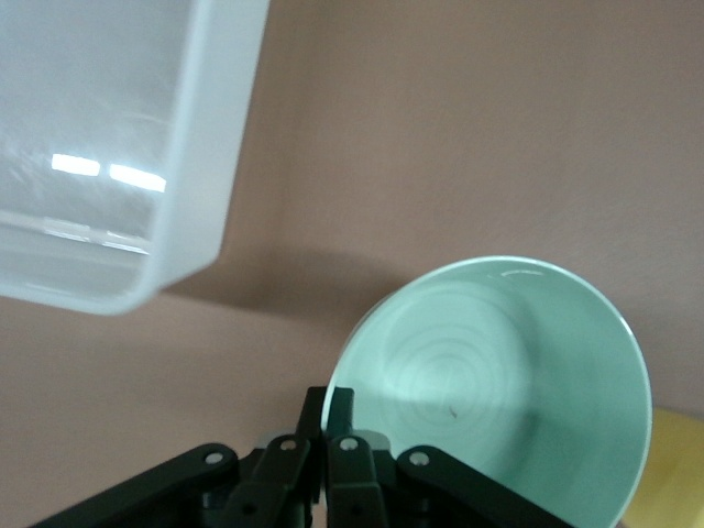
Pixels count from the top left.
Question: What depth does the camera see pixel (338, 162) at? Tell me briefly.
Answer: About 22.1cm from the camera.

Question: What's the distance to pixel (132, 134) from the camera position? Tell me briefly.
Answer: 21.4cm from the camera.

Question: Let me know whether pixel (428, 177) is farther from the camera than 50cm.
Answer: No

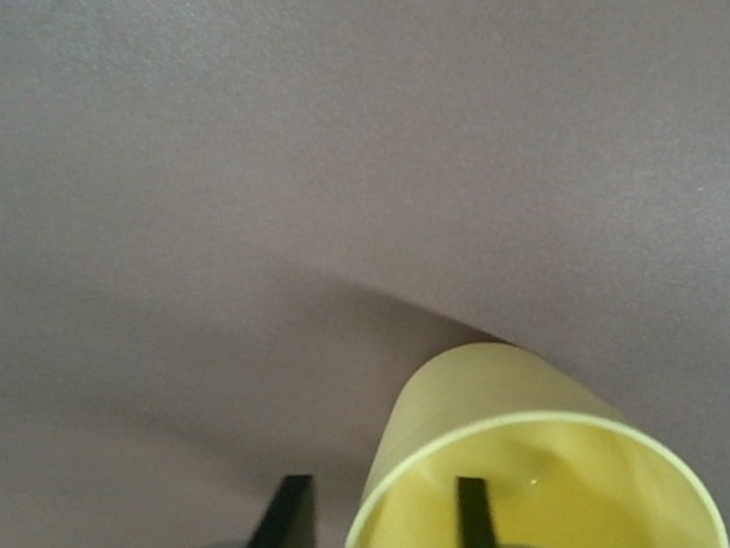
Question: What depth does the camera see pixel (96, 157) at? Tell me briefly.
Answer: About 19.8cm from the camera.

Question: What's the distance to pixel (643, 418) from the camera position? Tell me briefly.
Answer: 20.5cm from the camera.

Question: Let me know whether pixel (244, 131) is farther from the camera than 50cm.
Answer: No

